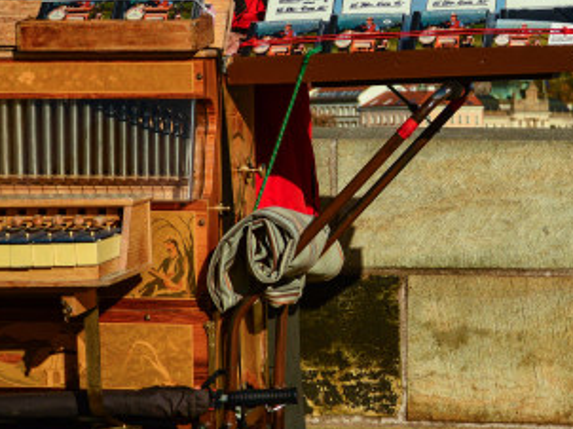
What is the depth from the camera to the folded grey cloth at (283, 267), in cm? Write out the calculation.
Edge pixels: (208, 261), (344, 261)
True size across the line of sight ~ 38.8 cm
Size in pixels = 344 - 208 = 136 px
Focal length ~ 1460 px
Depth = focal length * true size / size in pixels = 1460 * 38.8 / 136 = 416.5 cm
